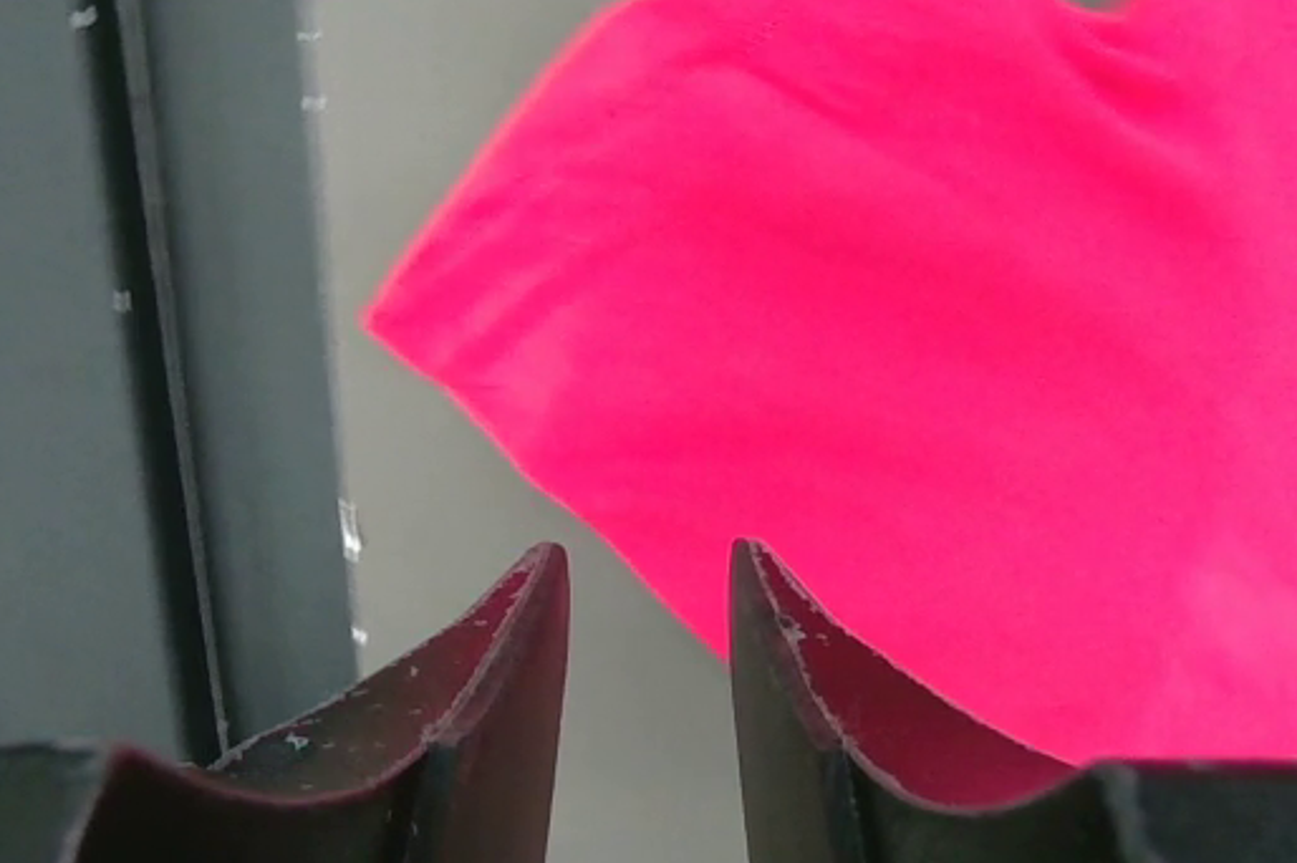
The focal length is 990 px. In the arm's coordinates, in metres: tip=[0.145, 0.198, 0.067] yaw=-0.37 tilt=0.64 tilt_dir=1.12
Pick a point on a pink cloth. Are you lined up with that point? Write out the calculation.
Pink cloth: pixel (982, 293)
Where the gripper would land if it went straight down: (632, 462)
Error right in the picture ≈ 0.071 m
Error up in the picture ≈ 0.036 m
Picture right, in the arm's axes = (cos(yaw), sin(yaw)) = (cos(-0.37), sin(-0.37)) = (0.932, -0.362)
Picture up, in the arm's axes = (-sin(yaw), cos(yaw)) = (0.362, 0.932)
Move = error right · picture right + error up · picture up = 0.071 · (0.932, -0.362) + 0.036 · (0.362, 0.932) = (0.079, 0.008) m
New position = tip + move = (0.145, 0.198) + (0.079, 0.008) = (0.224, 0.206) m
Length of the move = √(0.079² + 0.008²) = 0.079 m
Lined up (within 0.02 m)? 0.079 ≥ 0.02, so no
